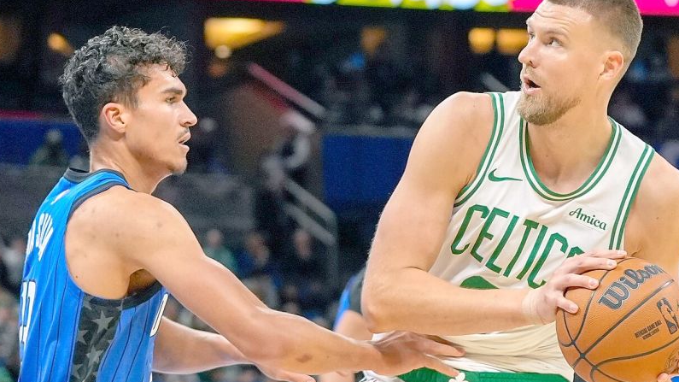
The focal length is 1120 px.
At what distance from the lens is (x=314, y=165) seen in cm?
1650

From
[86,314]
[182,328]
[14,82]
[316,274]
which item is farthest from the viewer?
[14,82]

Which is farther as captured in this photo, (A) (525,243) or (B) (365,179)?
(B) (365,179)

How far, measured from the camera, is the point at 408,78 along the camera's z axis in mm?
18688

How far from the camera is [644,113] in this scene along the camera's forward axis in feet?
63.9

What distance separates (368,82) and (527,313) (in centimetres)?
1558

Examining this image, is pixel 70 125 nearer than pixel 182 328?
No

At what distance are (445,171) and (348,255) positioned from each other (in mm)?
12674

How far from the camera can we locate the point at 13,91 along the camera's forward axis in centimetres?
1719

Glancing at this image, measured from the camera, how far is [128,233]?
130 inches

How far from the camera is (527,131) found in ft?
12.2

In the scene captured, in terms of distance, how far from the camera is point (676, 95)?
19.6 m

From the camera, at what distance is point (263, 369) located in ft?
12.7

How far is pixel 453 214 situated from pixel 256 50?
17.5 meters

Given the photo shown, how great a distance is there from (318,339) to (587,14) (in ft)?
4.38

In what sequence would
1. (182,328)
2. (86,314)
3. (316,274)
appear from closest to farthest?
(86,314) → (182,328) → (316,274)

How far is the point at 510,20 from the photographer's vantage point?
19935 mm

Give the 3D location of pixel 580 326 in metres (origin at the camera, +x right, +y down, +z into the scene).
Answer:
(0.68, 0.38, 3.15)

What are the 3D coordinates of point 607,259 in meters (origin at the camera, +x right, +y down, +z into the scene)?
(0.75, 0.19, 3.15)

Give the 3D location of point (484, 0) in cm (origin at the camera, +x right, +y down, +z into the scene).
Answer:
(202, -265, 1559)

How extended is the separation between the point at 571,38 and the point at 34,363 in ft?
6.34

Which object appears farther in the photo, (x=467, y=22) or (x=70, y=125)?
(x=467, y=22)

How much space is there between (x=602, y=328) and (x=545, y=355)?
624mm
